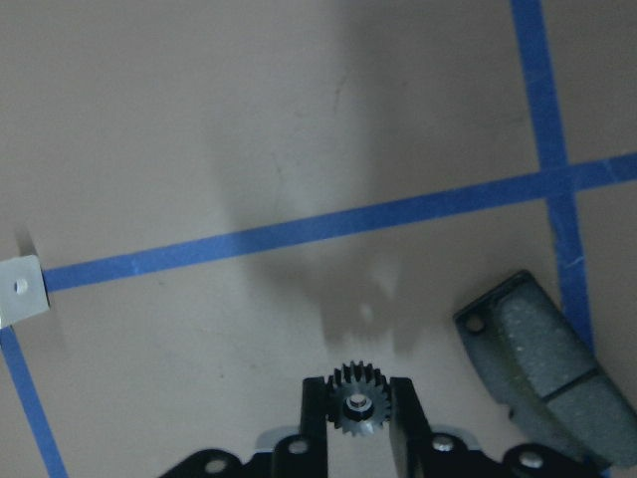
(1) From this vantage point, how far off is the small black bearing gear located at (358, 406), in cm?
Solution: Estimated at 14.6 cm.
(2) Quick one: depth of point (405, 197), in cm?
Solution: I'd say 17.2 cm.
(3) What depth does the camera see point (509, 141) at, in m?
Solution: Somewhere near 0.162 m.
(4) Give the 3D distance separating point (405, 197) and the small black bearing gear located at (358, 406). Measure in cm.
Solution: Roughly 7.6 cm.
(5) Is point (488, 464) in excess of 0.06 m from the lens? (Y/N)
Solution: Y
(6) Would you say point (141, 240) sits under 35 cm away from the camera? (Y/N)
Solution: Y
